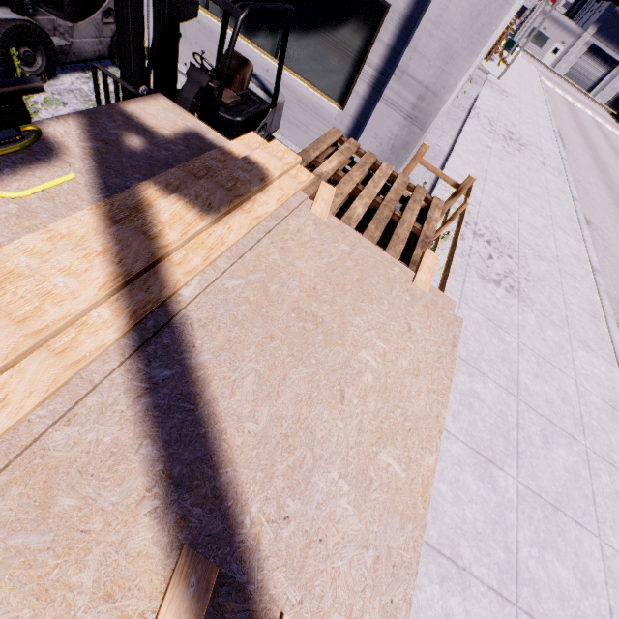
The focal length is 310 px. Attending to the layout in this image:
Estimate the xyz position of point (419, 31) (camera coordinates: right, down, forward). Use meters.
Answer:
(1.50, -3.81, 4.24)

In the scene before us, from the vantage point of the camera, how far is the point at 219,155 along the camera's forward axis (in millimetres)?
2334

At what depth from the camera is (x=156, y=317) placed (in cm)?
152

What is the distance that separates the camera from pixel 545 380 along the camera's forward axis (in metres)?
5.13

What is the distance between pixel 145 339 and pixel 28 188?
108cm

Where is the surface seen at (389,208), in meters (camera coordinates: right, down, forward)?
(0.99, -1.26, 3.84)

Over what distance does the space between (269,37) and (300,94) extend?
101 centimetres

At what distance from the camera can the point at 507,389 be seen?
4.65m

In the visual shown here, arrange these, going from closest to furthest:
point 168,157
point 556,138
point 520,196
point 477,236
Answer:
point 168,157
point 477,236
point 520,196
point 556,138

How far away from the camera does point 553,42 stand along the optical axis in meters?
47.7

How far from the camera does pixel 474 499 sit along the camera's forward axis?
11.4 ft

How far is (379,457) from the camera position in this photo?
4.96 ft

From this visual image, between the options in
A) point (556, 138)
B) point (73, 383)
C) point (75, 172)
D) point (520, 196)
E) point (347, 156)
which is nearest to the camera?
point (73, 383)

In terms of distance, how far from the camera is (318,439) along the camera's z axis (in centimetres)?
144

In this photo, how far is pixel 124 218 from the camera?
1716 millimetres

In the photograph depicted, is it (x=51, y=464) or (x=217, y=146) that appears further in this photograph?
(x=217, y=146)

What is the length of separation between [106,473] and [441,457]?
3.55 meters

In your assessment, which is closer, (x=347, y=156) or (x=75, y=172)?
(x=75, y=172)

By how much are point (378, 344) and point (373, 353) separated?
8cm

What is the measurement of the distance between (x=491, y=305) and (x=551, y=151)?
14.7 m

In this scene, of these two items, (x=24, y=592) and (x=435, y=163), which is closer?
(x=24, y=592)

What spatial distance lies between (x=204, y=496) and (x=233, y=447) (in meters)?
0.20

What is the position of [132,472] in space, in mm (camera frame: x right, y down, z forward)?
(-640, 591, 1122)
